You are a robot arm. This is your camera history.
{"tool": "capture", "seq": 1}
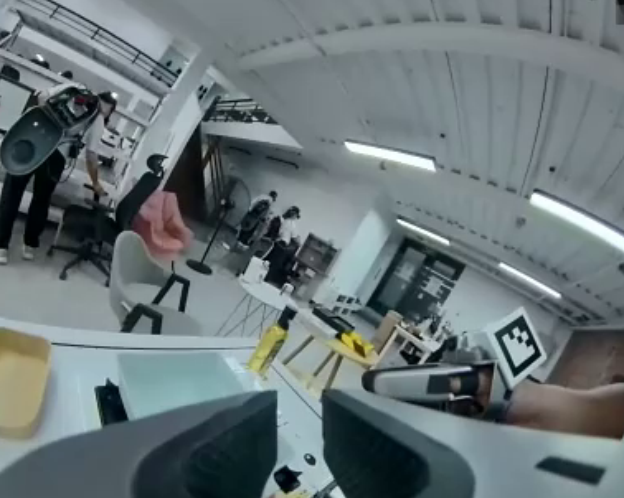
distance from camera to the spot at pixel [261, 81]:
3.20 m
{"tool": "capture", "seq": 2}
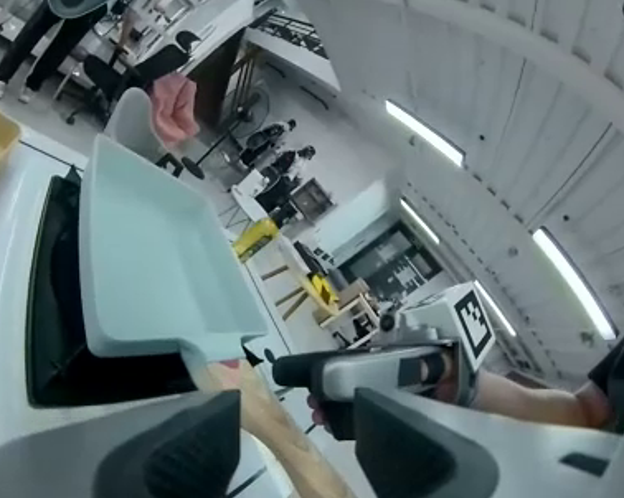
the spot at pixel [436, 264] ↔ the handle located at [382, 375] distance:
5.39 m
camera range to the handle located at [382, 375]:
0.13 m
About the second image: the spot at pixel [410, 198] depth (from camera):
4.90 m
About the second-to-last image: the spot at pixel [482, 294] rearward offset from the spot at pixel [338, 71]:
2.02 m
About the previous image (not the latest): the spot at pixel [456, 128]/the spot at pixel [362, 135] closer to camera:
the spot at pixel [456, 128]
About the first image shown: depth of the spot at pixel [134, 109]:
5.53 m
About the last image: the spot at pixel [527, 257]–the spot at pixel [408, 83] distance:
2.72 m
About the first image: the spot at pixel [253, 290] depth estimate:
1.55 m
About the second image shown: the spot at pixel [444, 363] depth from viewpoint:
0.17 m
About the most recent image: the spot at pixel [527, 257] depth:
2.78 m
